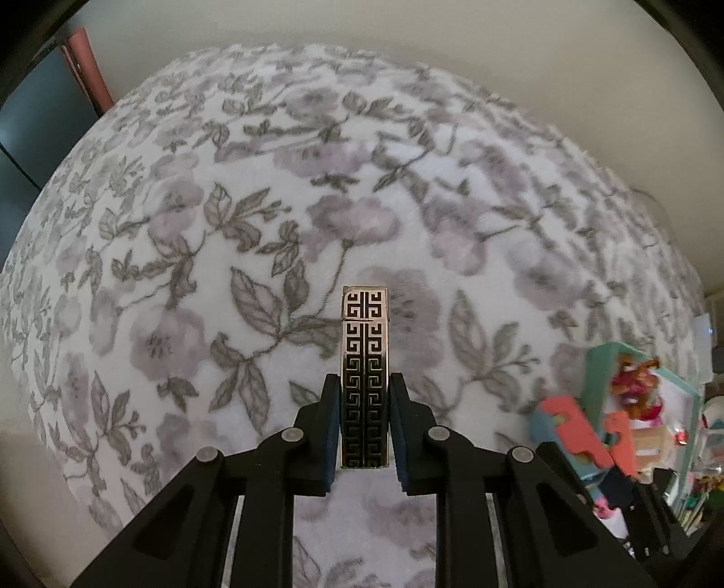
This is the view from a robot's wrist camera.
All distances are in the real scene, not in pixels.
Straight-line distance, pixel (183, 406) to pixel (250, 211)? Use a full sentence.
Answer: The distance from pixel (183, 406) to pixel (250, 211) is 151mm.
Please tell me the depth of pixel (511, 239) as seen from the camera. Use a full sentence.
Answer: Pixel (511, 239) lies at roughly 189mm from the camera.
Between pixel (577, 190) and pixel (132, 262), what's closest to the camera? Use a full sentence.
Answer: In the depth comparison of pixel (577, 190) and pixel (132, 262), the closer one is pixel (132, 262).
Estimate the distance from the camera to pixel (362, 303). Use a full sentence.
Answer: Looking through the camera, pixel (362, 303) is about 121mm away.
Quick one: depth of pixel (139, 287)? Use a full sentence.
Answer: Looking through the camera, pixel (139, 287) is about 172mm away.
